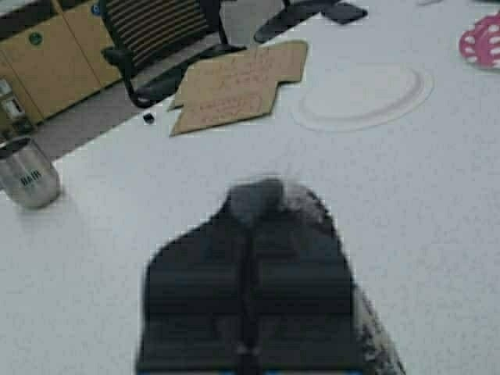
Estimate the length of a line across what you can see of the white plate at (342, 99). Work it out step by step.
Real size ≈ 20.4 cm
Opposite edges: (293, 109), (432, 83)
Apparent size = √((432 - 293)² + (109 - 83)²) = 141 px
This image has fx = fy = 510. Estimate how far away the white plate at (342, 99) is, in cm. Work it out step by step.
Depth = focal length · real size / apparent size = 510 · 20.4 / 141 = 73.8 cm
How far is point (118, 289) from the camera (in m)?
0.550
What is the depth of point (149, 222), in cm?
63.9
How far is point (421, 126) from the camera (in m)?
0.630
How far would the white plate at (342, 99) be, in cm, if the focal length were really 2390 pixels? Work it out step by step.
Depth = focal length · real size / apparent size = 2390 · 20.4 / 141 = 345.8 cm
